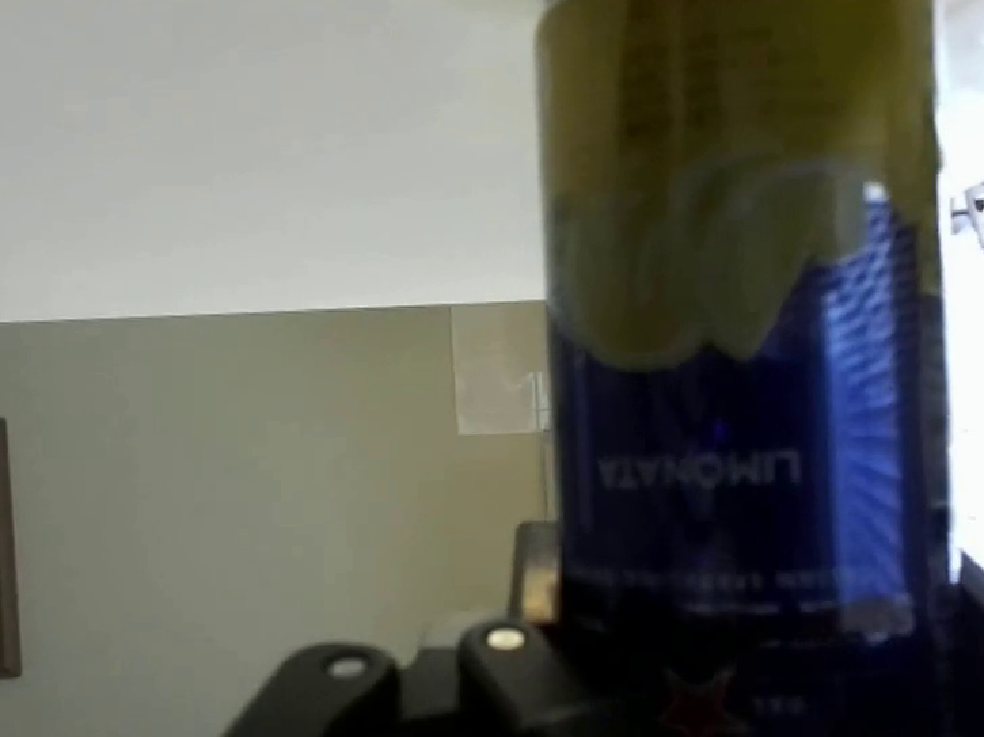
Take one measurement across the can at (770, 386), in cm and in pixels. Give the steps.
True span ≈ 5.1 cm
Opposite edges: (553, 394), (943, 381)
Span in pixels = √((943 - 553)² + (394 - 381)²) = 390 px
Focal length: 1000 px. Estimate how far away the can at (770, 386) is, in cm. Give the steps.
Distance = focal length · true span / span in pixels = 1000 · 5.1 / 390 = 13.1 cm
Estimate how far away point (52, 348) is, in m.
2.140
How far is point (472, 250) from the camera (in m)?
0.327
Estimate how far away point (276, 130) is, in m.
0.198
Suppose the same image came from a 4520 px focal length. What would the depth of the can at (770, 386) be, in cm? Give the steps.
Distance = focal length · true span / span in pixels = 4520 · 5.1 / 390 = 59.1 cm
